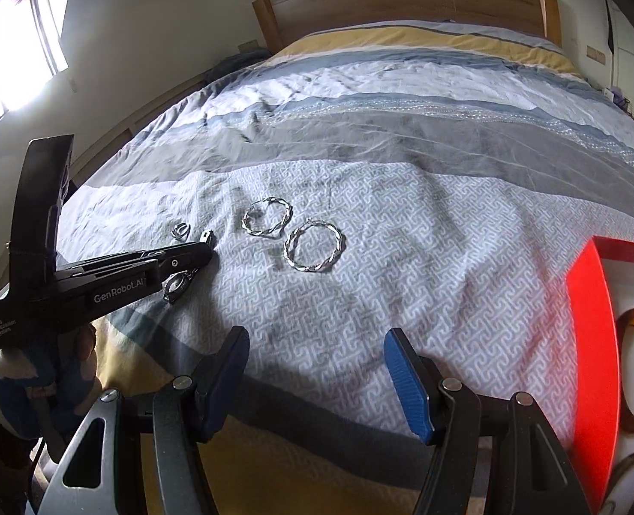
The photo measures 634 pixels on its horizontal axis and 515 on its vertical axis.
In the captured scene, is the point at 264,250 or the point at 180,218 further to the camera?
the point at 180,218

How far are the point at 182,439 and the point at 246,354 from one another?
56 mm

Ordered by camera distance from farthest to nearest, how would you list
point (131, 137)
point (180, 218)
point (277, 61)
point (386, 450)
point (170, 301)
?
point (131, 137)
point (277, 61)
point (180, 218)
point (170, 301)
point (386, 450)

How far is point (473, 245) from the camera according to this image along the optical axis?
141 mm

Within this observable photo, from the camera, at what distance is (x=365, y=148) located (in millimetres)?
230

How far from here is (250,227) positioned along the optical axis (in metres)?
0.198

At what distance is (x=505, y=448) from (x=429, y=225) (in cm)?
13.9

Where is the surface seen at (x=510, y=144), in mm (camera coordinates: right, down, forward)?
(201, -119, 201)

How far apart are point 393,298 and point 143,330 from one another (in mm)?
177

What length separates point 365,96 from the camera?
0.368 metres

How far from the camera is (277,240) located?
18.3cm

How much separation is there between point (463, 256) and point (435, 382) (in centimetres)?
9.2

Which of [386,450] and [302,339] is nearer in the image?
[386,450]

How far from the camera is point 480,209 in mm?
158

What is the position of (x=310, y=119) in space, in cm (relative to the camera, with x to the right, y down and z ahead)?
(-0.9, -19.2, 33.2)

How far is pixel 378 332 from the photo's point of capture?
12.6 centimetres

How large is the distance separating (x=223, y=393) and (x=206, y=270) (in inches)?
4.91

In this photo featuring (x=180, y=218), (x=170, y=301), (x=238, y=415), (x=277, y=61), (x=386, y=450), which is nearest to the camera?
(x=386, y=450)

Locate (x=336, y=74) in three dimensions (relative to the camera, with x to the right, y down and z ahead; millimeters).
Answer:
(48, -448, 535)

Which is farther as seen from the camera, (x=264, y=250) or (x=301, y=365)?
(x=264, y=250)

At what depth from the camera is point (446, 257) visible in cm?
14.1

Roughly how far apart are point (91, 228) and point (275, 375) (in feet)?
1.394

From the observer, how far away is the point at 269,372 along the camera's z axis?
0.401 feet
